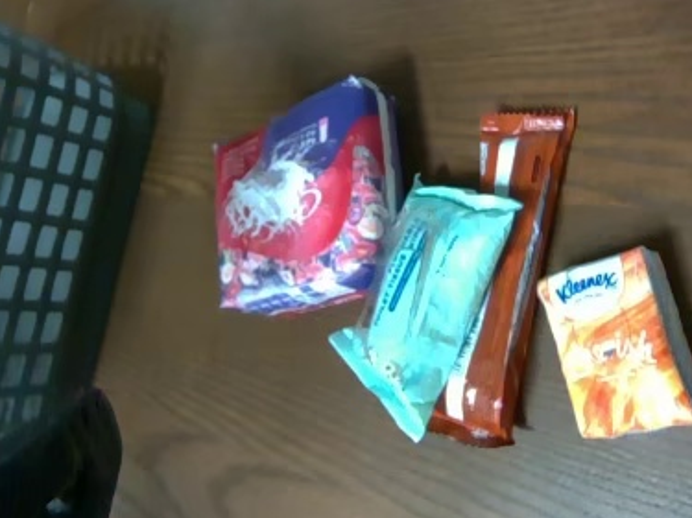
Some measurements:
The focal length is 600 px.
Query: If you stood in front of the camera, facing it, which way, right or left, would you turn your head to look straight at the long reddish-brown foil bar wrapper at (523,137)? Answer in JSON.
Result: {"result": "left"}
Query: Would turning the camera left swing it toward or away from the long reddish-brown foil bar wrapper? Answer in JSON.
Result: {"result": "away from"}
